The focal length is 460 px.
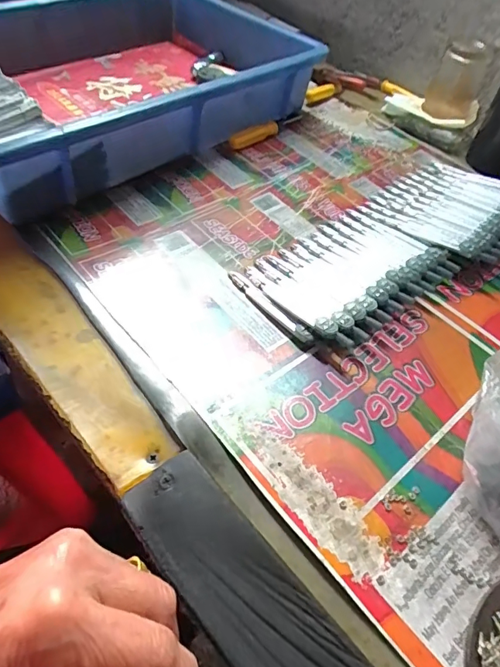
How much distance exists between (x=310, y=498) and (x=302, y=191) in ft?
1.05

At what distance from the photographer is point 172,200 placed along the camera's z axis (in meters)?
0.44

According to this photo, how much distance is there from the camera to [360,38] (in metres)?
0.62

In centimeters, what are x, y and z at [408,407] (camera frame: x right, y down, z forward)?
(11.3, 5.3, 32.6)

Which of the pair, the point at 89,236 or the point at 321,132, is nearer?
the point at 89,236

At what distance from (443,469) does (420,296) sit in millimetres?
147

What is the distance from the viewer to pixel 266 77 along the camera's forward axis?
1.550 ft

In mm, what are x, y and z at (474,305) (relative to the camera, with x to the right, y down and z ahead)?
(195, -24, 395)

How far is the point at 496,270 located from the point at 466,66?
0.28 metres

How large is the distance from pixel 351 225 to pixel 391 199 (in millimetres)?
71

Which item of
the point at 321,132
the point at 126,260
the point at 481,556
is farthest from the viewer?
the point at 321,132

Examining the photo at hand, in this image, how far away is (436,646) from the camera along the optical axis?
0.766ft

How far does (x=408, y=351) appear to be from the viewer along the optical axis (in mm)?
358

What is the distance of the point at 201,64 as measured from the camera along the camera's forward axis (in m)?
0.58

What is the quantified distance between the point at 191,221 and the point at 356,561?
0.31 metres

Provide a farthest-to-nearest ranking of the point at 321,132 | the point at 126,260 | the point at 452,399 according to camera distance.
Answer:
the point at 321,132 > the point at 126,260 > the point at 452,399

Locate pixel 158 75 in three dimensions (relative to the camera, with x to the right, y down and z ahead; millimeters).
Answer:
(-117, -329, 582)

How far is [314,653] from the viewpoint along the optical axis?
220 millimetres

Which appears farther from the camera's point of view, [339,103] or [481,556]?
[339,103]

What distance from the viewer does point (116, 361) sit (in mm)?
322

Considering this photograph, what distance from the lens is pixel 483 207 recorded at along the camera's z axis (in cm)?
45.7

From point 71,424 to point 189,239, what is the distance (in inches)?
7.69

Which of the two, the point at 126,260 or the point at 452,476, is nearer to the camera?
the point at 452,476
